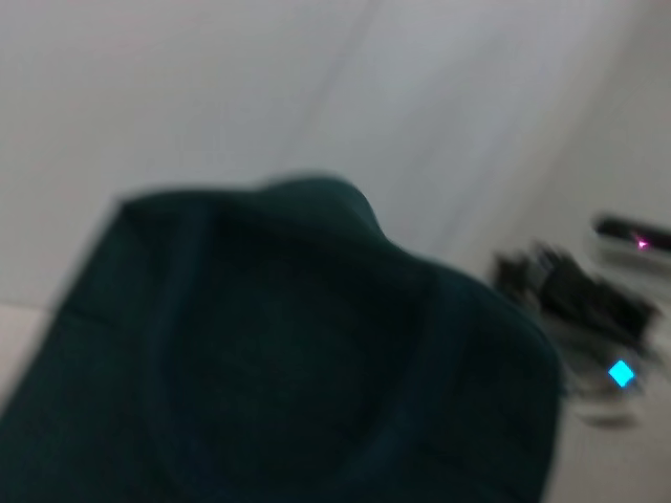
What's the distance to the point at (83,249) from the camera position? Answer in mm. 565mm
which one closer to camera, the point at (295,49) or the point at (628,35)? The point at (295,49)
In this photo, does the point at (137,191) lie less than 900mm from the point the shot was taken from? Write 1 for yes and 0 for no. 1
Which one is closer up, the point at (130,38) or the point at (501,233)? The point at (130,38)
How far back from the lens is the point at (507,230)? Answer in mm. 1640mm
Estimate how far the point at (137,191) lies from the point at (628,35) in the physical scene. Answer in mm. 1422mm
